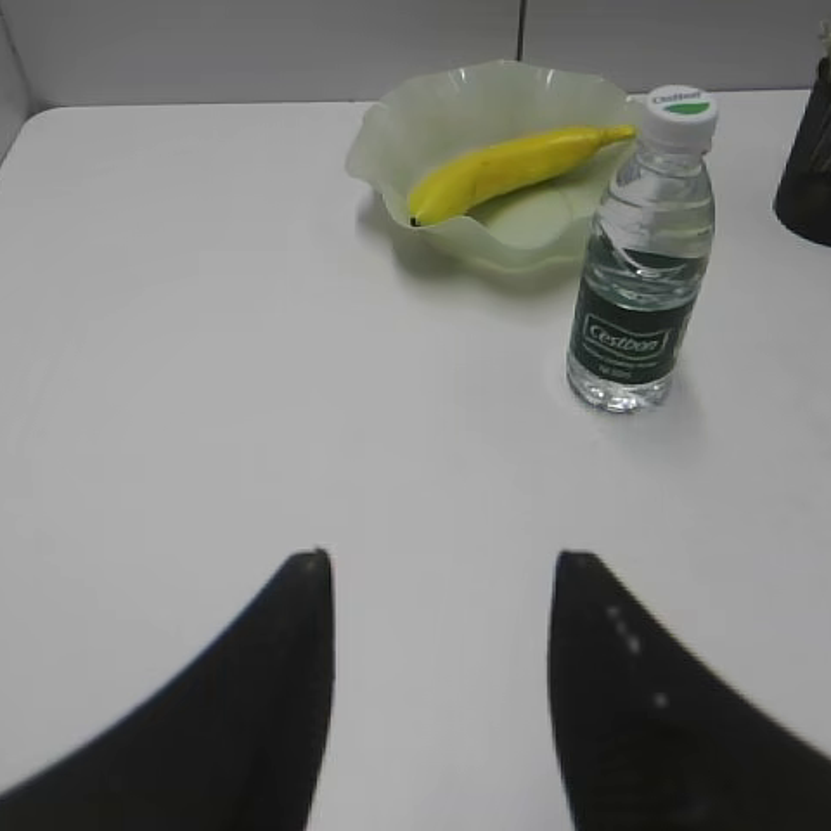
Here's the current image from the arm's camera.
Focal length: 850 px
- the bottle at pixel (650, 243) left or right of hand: Right.
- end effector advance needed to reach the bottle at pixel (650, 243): 11.2 inches.
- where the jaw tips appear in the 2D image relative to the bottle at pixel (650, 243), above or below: Below.
